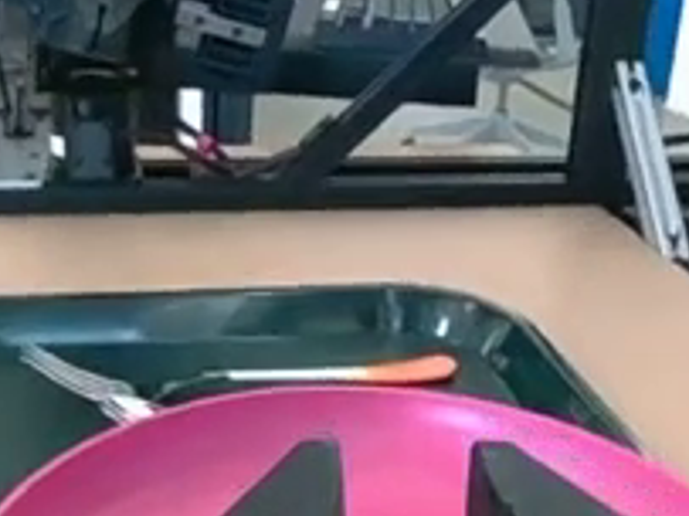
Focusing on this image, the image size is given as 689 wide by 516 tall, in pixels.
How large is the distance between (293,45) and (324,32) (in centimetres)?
3.5

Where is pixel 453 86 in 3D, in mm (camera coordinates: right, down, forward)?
(82, -130, 848)

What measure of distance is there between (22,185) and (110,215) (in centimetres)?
6.8

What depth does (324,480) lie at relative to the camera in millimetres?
95

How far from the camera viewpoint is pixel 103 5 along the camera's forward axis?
1.742 ft

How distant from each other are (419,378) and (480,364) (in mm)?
46

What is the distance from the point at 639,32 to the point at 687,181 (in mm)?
146

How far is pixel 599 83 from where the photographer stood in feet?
2.724

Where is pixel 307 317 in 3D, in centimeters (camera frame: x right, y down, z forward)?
(-2.1, 3.3, 61.2)

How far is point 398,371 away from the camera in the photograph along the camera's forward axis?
1.799 feet

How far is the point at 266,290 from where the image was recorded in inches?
24.44

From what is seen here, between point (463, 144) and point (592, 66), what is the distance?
0.440ft

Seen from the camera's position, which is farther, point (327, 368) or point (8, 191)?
point (8, 191)

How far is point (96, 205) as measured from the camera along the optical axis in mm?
802

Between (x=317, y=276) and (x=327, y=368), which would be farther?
(x=317, y=276)

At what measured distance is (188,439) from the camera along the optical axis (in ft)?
1.364

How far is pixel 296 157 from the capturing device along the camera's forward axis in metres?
0.830

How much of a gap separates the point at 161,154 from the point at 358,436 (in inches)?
18.17

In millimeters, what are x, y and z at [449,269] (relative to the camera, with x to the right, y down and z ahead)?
(68, 8, 724)

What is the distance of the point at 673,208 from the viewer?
0.781m
